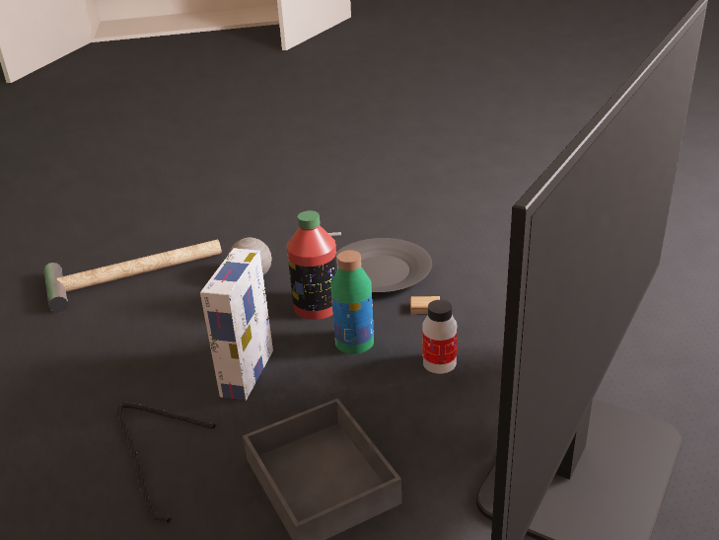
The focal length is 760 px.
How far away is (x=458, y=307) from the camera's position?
3.602ft

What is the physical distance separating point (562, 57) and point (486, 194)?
888 mm

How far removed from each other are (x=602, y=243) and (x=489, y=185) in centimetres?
84.9

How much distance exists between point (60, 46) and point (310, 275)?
1.677 m

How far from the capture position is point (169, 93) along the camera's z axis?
199.2 cm

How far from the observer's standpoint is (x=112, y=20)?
8.786 feet

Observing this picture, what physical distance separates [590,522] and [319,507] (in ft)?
0.902

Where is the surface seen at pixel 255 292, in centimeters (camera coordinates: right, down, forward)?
(-13.0, 2.8, 94.8)

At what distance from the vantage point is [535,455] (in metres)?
0.571

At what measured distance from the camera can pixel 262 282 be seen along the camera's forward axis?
96.9cm

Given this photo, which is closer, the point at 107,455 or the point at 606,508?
the point at 606,508

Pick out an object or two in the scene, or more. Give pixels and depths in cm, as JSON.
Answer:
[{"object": "box", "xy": [238, 323], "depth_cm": 90.0}, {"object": "block", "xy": [421, 304], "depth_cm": 108.4}, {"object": "hammer", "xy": [118, 270], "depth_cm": 119.4}, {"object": "bottle", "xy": [352, 305], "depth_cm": 97.6}]

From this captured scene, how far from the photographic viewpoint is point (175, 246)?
129.2 cm

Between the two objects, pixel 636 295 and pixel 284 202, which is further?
pixel 284 202

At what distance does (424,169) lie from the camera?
4.953 ft

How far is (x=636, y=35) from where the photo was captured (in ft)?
7.376

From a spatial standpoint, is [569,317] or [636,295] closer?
[569,317]

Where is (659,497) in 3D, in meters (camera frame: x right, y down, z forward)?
(0.307, 0.232, 0.777)
